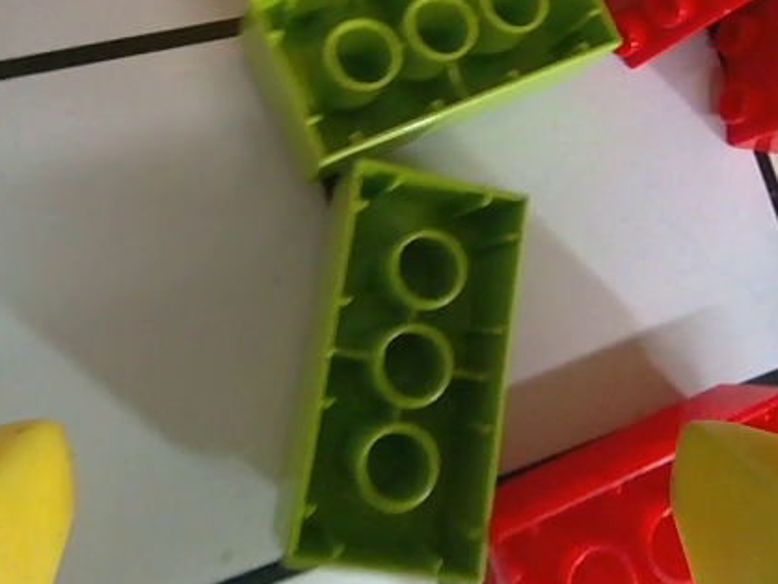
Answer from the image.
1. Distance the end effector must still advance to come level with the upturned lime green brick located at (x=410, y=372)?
2.9 cm
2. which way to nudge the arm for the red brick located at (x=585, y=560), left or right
Right
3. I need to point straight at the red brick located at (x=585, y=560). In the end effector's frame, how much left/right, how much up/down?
3.6 cm to the right, 3.6 cm down
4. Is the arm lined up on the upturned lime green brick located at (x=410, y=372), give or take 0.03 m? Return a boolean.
True
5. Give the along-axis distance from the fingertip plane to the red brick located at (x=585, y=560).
1.2 cm
